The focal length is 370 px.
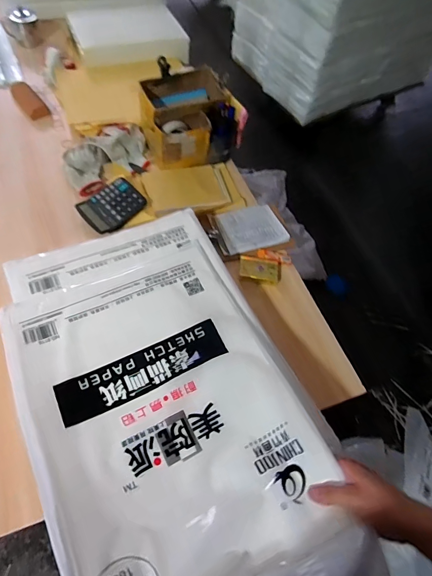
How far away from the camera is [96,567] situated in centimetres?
45.4

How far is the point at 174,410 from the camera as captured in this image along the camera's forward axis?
59.5 centimetres

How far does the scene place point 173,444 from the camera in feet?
1.872

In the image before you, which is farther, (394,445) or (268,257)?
(394,445)

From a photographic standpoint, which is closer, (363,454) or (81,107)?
(81,107)

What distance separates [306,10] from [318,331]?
1.811 meters

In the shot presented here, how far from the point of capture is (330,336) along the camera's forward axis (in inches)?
31.32

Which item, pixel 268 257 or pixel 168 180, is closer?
pixel 268 257

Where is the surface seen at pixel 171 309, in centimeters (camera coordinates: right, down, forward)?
(-8.3, 4.0, 68.7)

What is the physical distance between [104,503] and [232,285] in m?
0.414

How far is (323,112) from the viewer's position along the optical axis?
2161 mm

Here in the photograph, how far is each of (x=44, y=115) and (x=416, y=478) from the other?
5.807 feet

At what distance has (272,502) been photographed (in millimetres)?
534

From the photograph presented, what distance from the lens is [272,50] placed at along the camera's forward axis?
2.104m

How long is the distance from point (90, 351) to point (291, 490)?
1.235ft

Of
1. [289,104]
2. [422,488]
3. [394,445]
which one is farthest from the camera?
[289,104]

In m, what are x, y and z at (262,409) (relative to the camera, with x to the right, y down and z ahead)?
(0.072, 0.189, 0.591)

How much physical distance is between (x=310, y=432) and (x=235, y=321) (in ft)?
0.730

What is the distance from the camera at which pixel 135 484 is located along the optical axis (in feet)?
1.745

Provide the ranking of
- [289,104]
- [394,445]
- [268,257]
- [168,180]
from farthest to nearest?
[289,104], [394,445], [168,180], [268,257]

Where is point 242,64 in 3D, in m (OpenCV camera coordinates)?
(0.171, -1.430, 2.320)

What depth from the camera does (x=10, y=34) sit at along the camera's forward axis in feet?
4.083

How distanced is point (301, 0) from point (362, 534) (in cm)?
219.6
